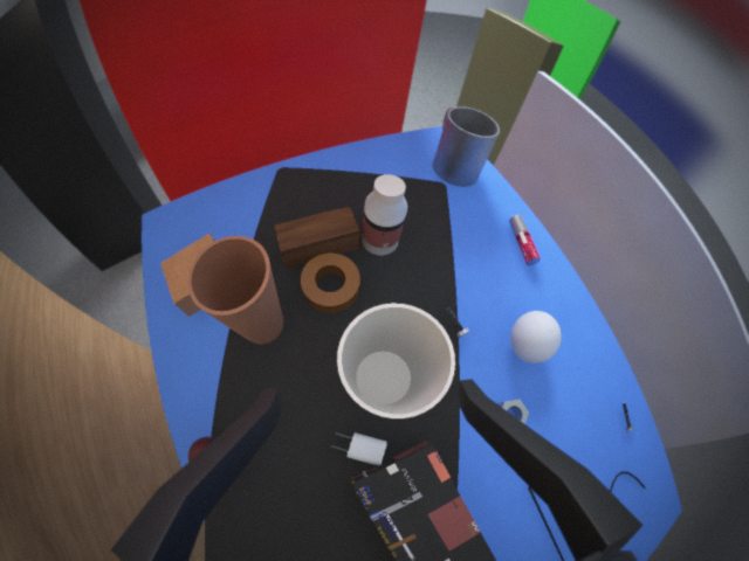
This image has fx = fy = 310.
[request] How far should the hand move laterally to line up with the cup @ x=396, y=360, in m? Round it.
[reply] 0.03 meters to the right or so.
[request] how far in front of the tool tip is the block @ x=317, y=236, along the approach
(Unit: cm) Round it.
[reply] The block @ x=317, y=236: 20 centimeters.
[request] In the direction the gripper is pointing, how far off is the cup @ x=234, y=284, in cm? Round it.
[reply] About 14 centimeters.
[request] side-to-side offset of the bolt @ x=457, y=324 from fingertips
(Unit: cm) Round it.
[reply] About 10 centimeters to the right.
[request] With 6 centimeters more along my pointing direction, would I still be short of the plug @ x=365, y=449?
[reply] yes
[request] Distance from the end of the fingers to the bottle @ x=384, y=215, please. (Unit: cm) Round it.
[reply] Something like 20 centimeters.
